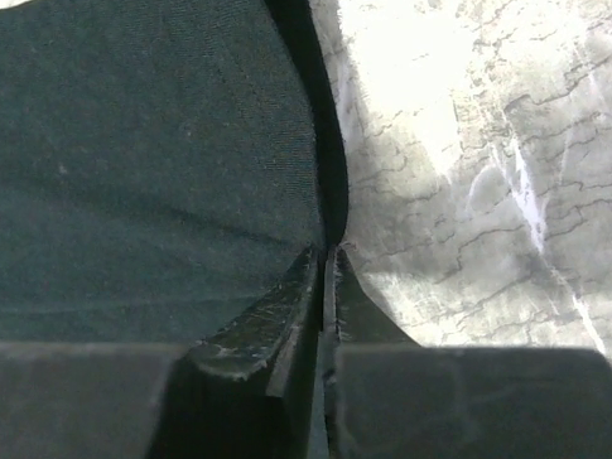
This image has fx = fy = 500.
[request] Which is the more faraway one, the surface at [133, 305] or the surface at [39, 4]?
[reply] The surface at [133, 305]
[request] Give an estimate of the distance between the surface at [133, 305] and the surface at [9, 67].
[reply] 89mm
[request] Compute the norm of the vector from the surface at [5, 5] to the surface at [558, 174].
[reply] 170mm
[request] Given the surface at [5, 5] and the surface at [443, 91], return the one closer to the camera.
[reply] The surface at [443, 91]
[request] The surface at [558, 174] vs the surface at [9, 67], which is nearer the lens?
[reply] The surface at [558, 174]
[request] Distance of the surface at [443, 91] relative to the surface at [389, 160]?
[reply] 24mm
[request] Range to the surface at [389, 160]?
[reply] 132mm
